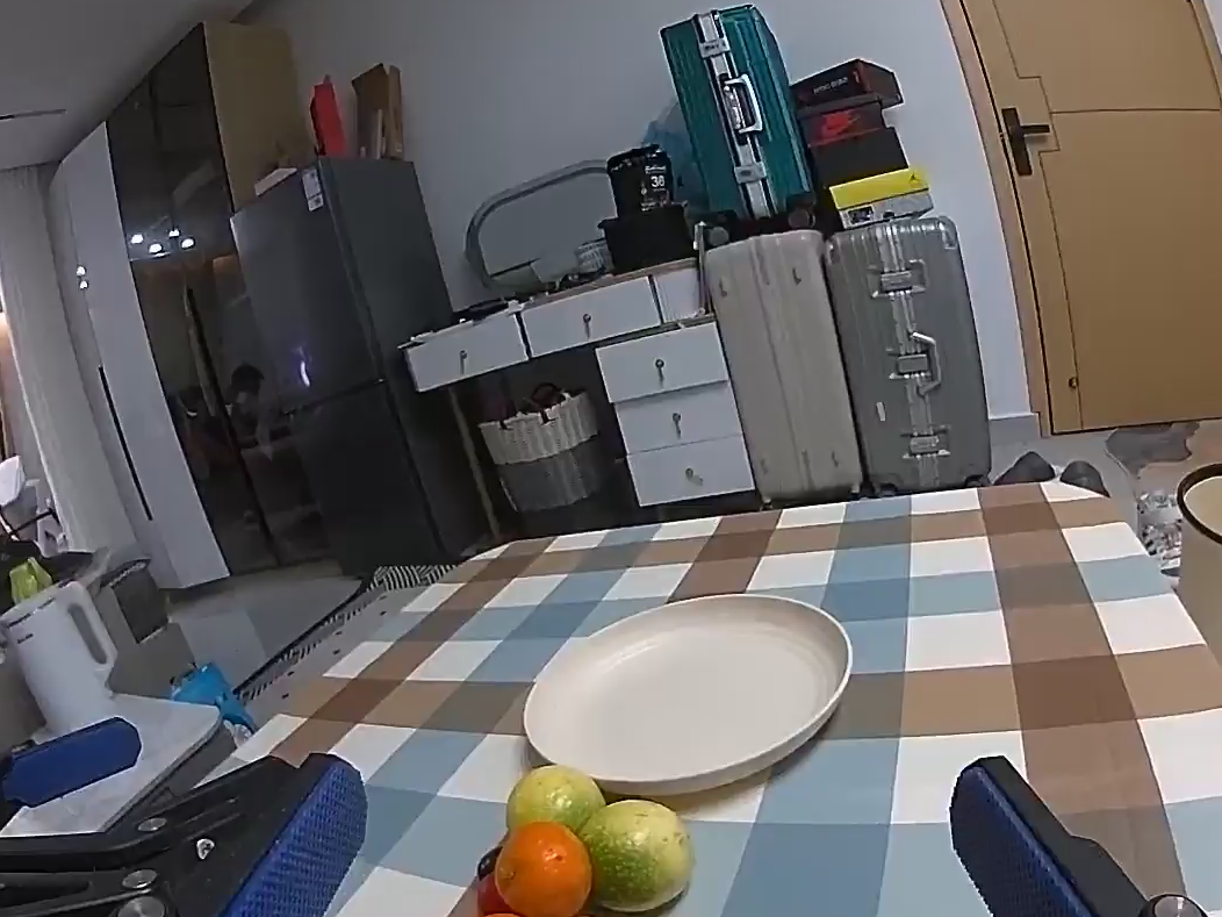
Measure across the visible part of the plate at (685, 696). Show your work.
Real size ≈ 19.6 cm
Edge pixels: (535, 748), (849, 643)
Apparent size = √((849 - 535)² + (748 - 643)²) = 331 px
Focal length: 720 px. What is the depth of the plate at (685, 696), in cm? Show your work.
Distance = focal length · real size / apparent size = 720 · 19.6 / 331 = 42.6 cm
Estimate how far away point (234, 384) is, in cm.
240.8
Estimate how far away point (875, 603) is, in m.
0.50
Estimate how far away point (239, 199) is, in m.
2.04
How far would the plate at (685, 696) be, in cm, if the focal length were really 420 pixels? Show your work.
Distance = focal length · real size / apparent size = 420 · 19.6 / 331 = 24.9 cm
